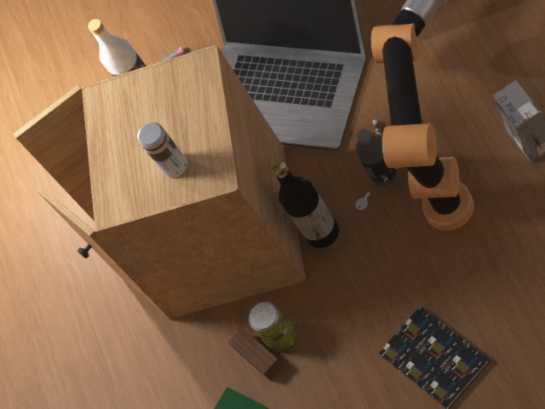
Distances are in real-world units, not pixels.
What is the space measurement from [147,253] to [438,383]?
635 millimetres

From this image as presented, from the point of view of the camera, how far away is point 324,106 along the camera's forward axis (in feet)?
11.829

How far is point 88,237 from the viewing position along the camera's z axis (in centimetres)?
319.0

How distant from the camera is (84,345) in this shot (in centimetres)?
354.2

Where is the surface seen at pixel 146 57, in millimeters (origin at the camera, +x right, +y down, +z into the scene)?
(-301, -350, 3847)

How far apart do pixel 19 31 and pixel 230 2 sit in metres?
0.631

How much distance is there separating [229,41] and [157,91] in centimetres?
55.2

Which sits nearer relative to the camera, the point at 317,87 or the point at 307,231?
the point at 307,231

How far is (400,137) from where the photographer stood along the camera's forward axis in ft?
10.096

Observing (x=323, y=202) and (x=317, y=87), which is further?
(x=317, y=87)

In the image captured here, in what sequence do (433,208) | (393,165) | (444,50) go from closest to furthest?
(393,165) → (433,208) → (444,50)

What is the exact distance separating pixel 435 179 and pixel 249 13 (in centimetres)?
70.7

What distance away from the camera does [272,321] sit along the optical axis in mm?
3279

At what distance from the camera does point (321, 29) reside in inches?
142.65

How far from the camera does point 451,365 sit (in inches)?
127.09

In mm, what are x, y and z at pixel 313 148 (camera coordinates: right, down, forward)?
(91, -124, 3580)

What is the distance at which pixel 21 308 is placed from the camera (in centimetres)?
363.9
